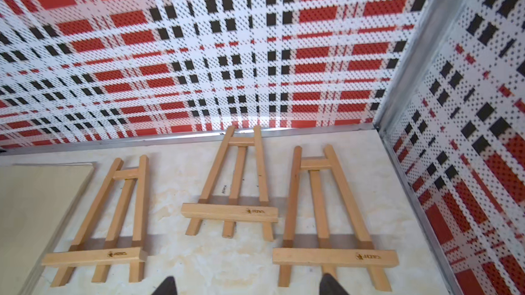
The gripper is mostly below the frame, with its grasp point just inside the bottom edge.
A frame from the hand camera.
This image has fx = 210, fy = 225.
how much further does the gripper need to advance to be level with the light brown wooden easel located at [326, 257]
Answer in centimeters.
Approximately 17.7 centimeters
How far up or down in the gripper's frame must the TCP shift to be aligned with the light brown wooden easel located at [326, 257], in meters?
Down by 0.171 meters
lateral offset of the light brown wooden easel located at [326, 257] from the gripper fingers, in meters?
Right by 0.130 meters
